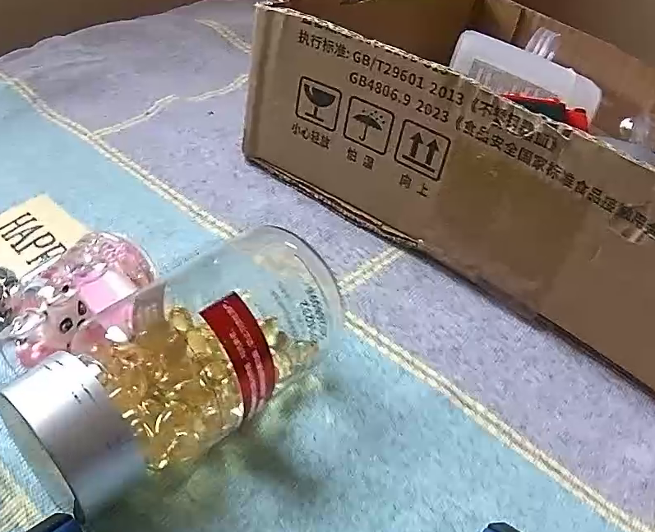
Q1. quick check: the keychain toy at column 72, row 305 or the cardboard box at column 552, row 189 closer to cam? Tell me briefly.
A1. Looks like the keychain toy.

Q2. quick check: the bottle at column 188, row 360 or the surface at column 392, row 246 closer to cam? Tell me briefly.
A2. Looks like the bottle at column 188, row 360.

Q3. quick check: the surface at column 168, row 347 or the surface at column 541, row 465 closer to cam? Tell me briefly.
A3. Looks like the surface at column 168, row 347.

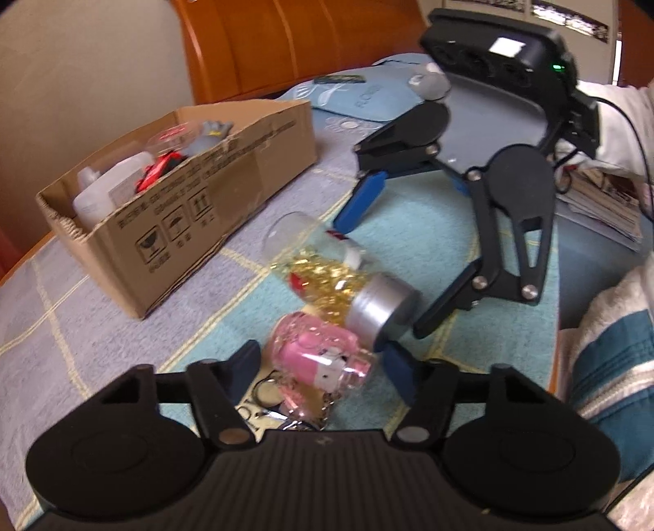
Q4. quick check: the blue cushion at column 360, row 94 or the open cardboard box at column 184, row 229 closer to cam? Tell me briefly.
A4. Looks like the open cardboard box.

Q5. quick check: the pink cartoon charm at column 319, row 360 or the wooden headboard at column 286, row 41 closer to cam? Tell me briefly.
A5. Looks like the pink cartoon charm.

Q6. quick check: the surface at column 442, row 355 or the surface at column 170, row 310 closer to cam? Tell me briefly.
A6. Looks like the surface at column 442, row 355.

